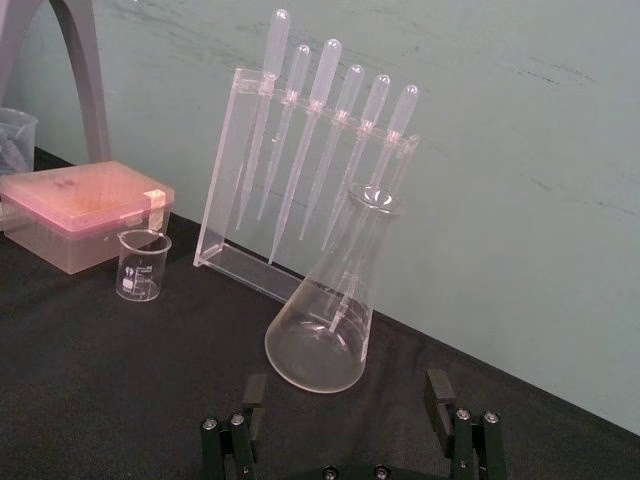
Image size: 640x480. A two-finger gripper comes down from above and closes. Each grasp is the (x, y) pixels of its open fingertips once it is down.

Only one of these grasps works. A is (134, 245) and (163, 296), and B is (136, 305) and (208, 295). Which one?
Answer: A

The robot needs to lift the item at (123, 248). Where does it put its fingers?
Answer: [[97, 275], [178, 263]]

